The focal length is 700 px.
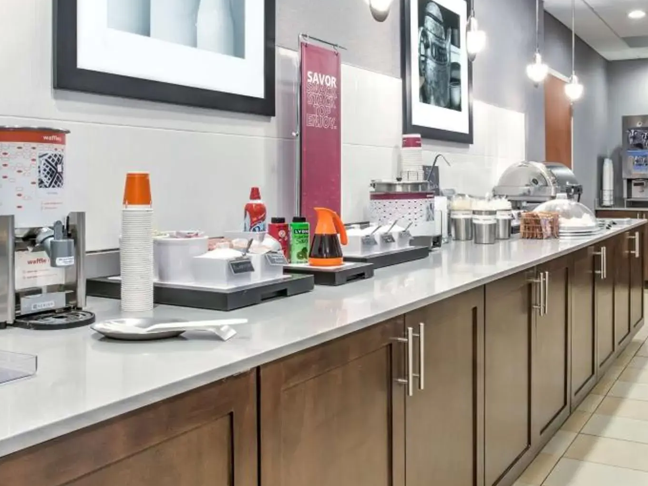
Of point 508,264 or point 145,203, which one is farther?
point 508,264

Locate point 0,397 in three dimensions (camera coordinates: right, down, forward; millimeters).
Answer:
(-457, 217, 1076)

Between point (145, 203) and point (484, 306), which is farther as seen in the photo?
point (484, 306)

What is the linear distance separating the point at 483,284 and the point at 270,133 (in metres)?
1.02

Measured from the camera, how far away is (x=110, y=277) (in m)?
1.98

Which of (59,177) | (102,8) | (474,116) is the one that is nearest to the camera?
(59,177)

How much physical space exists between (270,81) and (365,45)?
848 mm

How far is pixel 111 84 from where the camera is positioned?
2.02 m

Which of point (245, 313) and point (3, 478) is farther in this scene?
point (245, 313)

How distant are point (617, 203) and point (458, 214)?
5337mm

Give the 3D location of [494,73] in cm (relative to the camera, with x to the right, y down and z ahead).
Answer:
(120, -119, 470)

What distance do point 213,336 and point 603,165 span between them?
7458mm

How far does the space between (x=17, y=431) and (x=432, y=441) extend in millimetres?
1262

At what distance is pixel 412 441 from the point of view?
1833 mm

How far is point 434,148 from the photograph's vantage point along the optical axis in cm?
394

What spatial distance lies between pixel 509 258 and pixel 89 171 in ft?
5.11

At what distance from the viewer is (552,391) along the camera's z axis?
9.72 feet

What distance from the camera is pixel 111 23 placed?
6.62 ft

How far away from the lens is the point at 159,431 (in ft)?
3.69

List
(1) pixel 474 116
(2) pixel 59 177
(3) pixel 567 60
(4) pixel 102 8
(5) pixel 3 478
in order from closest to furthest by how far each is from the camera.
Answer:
(5) pixel 3 478 < (2) pixel 59 177 < (4) pixel 102 8 < (1) pixel 474 116 < (3) pixel 567 60

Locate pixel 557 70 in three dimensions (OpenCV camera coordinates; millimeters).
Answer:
(2119, -1562, 6037)

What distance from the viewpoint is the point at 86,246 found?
1896mm

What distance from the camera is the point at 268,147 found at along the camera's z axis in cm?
265
